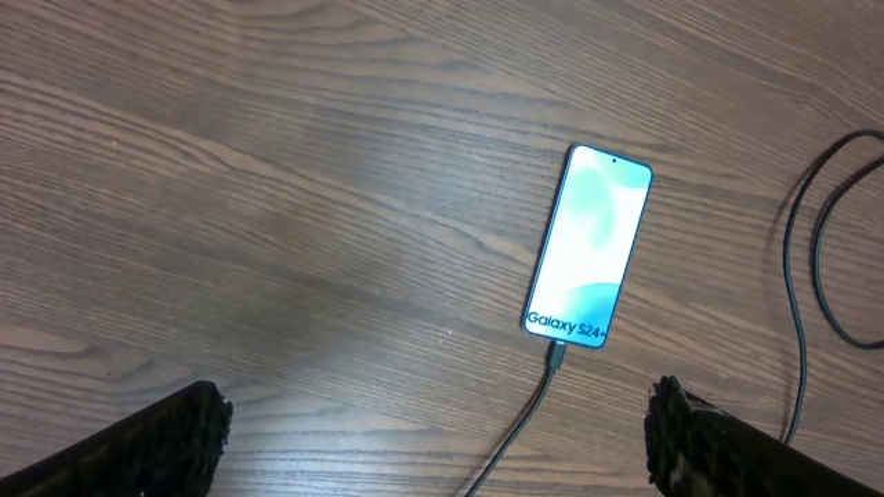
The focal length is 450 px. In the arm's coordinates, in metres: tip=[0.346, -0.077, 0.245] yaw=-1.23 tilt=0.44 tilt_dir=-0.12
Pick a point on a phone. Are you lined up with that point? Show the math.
Phone: pixel (605, 181)
Where the gripper would land: (374, 270)
Error right in the image: about 0.184 m
Error up in the image: about 0.071 m
Image right, in the arm's axes = (cos(yaw), sin(yaw)) = (cos(-1.23), sin(-1.23)) = (0.334, -0.942)
Image up, in the arm's axes = (-sin(yaw), cos(yaw)) = (0.942, 0.334)
Move = error right * image right + error up * image up = 0.184 * (0.334, -0.942) + 0.071 * (0.942, 0.334) = (0.128, -0.150) m
New position = tip + move = (0.346, -0.077) + (0.128, -0.150) = (0.474, -0.227) m
Distance to move = sqrt(0.128^2 + (-0.150)^2) = 0.197 m
Lined up (within 0.02 m)? 0.197 >= 0.02, so no
